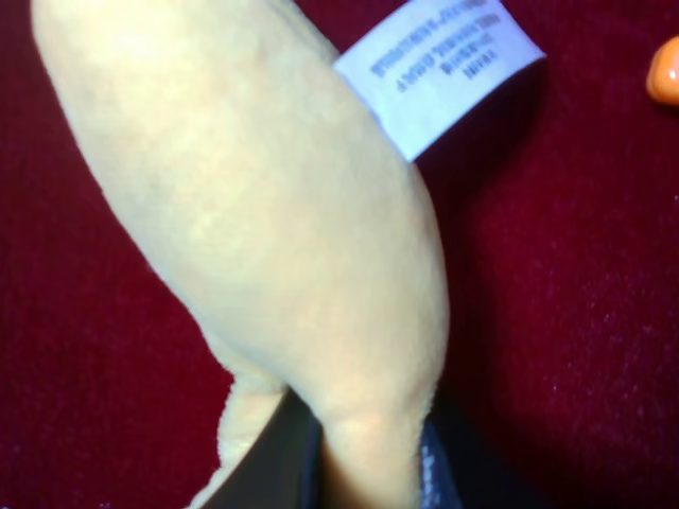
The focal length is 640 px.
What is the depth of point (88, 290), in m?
0.14
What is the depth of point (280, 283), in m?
0.09
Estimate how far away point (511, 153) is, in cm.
12.6
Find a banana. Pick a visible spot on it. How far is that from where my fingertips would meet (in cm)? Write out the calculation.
Where the fingertips would meet: pixel (361, 422), depth ≈ 12.0 cm
Banana: pixel (265, 212), depth ≈ 8.8 cm
Forward = object depth - fingertip depth = 8.8 - 12.0 = -3.2 cm
Right of the fingertips ≈ -1.4 cm
Down from the fingertips ≈ -3.7 cm
Distance = √(forward² + right² + down²) = √((-3.2)² + (-1.4)² + (-3.7)²) = 5.1 cm
